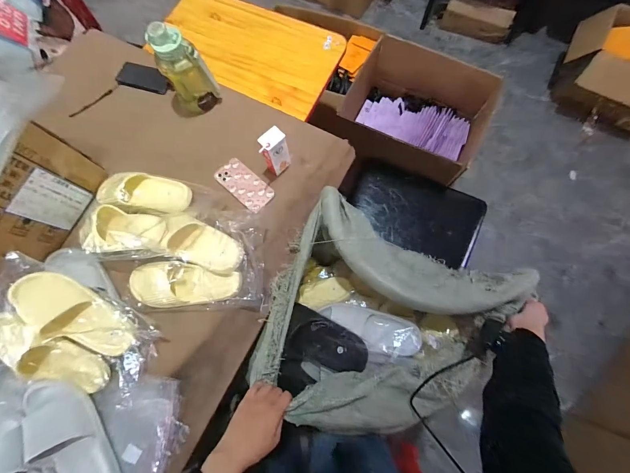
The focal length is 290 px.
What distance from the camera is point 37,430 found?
57.0cm

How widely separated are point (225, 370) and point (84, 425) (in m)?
0.287

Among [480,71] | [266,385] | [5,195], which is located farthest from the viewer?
[480,71]

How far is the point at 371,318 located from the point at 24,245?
795 mm

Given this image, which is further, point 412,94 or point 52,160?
point 412,94

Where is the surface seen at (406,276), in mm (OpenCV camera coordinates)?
(195, 85, 620)

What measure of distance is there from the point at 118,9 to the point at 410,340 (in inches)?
98.88

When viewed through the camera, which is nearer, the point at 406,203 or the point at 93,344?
the point at 93,344

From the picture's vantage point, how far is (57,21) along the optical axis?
3.291 feet

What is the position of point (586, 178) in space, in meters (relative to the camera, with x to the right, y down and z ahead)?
(1.093, -0.232, 1.171)

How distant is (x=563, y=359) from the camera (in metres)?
1.256

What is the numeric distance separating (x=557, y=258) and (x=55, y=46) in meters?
2.119

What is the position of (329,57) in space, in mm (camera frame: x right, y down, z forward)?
(44, -539, 874)

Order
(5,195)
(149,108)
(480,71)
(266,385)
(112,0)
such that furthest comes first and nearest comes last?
(112,0) > (480,71) > (149,108) > (5,195) > (266,385)

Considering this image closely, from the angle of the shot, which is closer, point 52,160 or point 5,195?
point 5,195

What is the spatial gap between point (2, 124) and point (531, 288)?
1.079 metres

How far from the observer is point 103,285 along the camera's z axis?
2.245 feet

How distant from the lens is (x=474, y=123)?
3.502 ft

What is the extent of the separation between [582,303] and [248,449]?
140.1 cm

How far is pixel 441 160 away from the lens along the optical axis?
90.1 cm

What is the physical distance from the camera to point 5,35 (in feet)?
2.965

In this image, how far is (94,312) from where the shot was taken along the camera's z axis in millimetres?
607

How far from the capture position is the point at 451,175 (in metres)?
0.900
